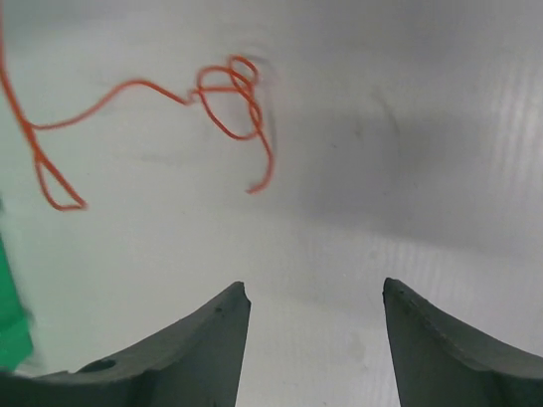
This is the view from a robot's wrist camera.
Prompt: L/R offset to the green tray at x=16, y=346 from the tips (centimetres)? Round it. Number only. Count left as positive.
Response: +22

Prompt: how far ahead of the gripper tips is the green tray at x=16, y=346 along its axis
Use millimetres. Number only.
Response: 37

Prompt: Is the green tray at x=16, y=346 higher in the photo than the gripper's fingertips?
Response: no

